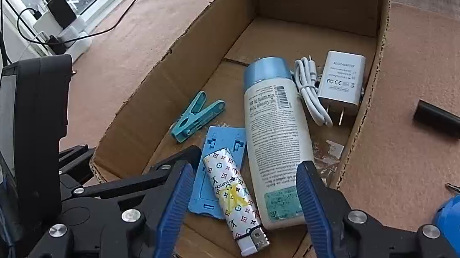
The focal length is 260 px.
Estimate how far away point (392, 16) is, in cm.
26.0
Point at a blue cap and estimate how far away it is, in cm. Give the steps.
Pixel: (267, 71)
Opposite edges: (243, 77), (286, 66)
Size in pixels = √((286 - 243)² + (77 - 66)²) = 44 px
Physical size ≈ 4.0 cm
Depth = focal length · physical size / size in pixels = 260 · 4.0 / 44 = 23.6 cm
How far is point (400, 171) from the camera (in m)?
0.166
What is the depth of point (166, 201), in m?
0.086
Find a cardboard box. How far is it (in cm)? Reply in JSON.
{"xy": [372, 77], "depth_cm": 15.2}
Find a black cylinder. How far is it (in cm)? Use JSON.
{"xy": [441, 119], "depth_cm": 16.5}
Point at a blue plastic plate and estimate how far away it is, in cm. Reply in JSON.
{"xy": [215, 145], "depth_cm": 21.3}
